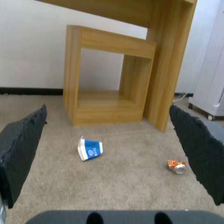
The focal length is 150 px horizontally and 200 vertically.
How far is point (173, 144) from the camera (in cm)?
100.3
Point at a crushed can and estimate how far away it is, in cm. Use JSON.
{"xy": [177, 166], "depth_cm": 75.1}
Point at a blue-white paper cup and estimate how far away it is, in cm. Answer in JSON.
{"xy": [90, 149], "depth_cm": 75.7}
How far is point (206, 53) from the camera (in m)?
1.518
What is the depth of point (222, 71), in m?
1.395
